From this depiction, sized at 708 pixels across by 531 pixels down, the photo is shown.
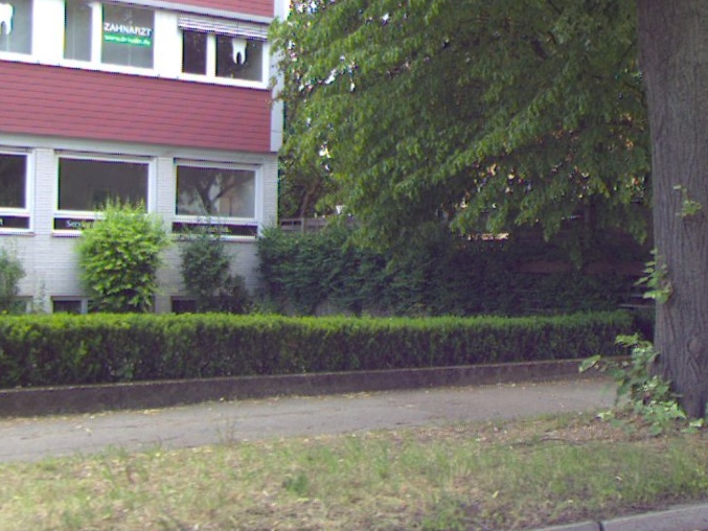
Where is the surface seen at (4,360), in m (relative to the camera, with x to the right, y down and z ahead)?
(-3.20, 0.83, 9.35)

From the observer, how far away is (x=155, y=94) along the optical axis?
73.1 ft

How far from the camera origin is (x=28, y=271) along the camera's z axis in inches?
827

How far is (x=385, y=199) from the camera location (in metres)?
15.7

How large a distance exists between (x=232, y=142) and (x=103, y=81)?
3345mm

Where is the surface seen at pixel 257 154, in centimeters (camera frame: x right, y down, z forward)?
(-226, -249, 2392)

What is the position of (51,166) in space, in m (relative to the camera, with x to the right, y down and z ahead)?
(-6.34, -2.00, 21.34)

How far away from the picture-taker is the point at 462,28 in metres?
18.2

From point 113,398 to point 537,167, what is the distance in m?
6.55

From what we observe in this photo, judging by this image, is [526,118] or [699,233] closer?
[699,233]

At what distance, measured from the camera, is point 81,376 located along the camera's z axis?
940 cm

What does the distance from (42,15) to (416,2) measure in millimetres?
10066

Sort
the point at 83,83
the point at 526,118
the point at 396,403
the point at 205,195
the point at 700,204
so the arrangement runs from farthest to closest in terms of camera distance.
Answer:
the point at 205,195 > the point at 83,83 > the point at 526,118 > the point at 396,403 > the point at 700,204

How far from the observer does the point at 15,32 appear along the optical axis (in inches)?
831

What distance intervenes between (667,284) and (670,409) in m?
0.92

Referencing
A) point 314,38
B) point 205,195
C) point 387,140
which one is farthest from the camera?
point 205,195

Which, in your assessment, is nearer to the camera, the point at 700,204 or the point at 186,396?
the point at 700,204

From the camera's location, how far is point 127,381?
31.6ft

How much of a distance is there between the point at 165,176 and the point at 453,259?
26.4 ft

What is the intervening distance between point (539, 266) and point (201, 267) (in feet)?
28.9

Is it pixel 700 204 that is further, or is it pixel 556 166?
pixel 556 166

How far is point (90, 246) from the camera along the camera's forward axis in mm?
20619

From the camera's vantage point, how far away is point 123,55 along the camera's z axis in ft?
71.7
